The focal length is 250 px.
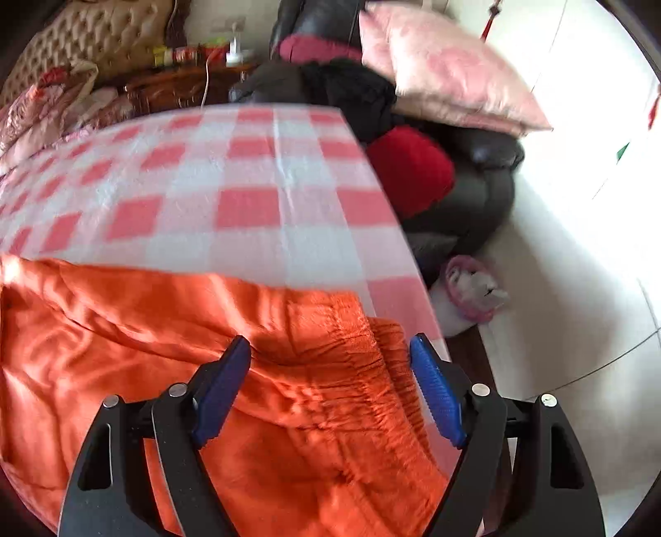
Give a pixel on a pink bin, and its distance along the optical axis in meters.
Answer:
(475, 289), 0.673 meters

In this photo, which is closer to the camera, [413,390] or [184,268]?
[413,390]

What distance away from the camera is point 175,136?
0.266 m

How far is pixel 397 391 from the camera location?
112mm

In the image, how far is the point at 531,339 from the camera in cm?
60.8

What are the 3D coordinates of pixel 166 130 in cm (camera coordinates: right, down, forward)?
(-24.5, -21.3, 27.4)

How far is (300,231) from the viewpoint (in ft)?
0.667

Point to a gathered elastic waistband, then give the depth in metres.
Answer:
[372, 364], 0.115 metres

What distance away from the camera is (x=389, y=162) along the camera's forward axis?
0.473 meters

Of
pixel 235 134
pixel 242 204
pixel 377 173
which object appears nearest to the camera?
pixel 242 204

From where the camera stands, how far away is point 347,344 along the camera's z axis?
116mm

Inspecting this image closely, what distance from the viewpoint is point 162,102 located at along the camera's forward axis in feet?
2.125

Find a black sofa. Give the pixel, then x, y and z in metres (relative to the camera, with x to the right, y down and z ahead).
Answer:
[475,186], at (0.401, -0.246, 0.603)

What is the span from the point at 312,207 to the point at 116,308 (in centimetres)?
17.6

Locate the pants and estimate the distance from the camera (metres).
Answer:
[124,351], 0.102 metres

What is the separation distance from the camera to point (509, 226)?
2.286 ft

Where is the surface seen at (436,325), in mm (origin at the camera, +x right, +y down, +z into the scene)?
(79, 38, 179)

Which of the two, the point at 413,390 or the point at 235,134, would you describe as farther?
the point at 235,134

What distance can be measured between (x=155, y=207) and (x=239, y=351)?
0.183 m

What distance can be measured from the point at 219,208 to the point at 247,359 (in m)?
0.151

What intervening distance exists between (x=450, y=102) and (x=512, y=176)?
36.4 cm
